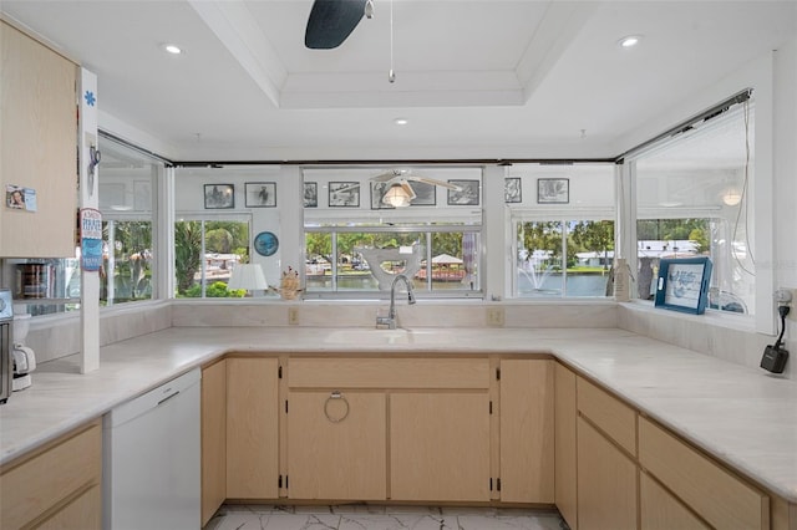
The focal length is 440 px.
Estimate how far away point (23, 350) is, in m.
1.460
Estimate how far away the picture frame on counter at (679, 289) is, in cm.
219.5
